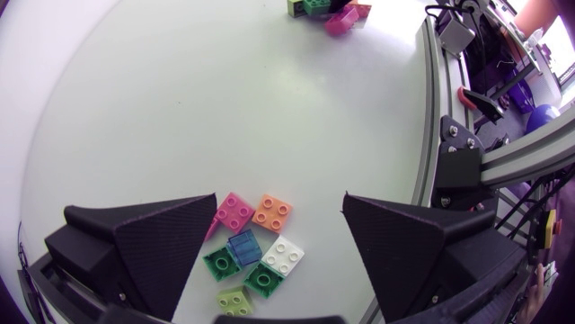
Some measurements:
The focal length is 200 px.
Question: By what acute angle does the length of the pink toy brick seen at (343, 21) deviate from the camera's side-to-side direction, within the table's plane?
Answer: about 52°

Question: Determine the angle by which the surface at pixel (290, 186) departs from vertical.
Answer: about 90°

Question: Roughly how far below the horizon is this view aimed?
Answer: about 77°

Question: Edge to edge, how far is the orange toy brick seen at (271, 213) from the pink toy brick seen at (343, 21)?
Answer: about 25.2 cm

